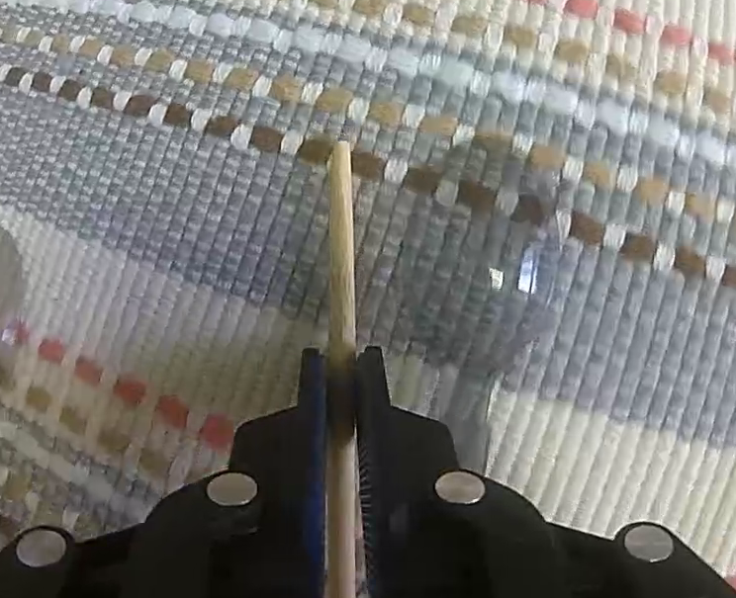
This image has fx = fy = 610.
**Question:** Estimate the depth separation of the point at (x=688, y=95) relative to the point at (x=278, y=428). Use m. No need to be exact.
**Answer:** 0.03 m

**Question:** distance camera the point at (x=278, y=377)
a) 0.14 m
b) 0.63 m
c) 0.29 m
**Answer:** a

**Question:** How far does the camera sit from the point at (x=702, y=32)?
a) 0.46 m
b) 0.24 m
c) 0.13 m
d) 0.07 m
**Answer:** c

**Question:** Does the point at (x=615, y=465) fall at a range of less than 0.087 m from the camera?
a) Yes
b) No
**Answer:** b

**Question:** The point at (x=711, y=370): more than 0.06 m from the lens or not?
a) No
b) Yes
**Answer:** b

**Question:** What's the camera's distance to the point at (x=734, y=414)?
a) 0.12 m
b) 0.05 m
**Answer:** a

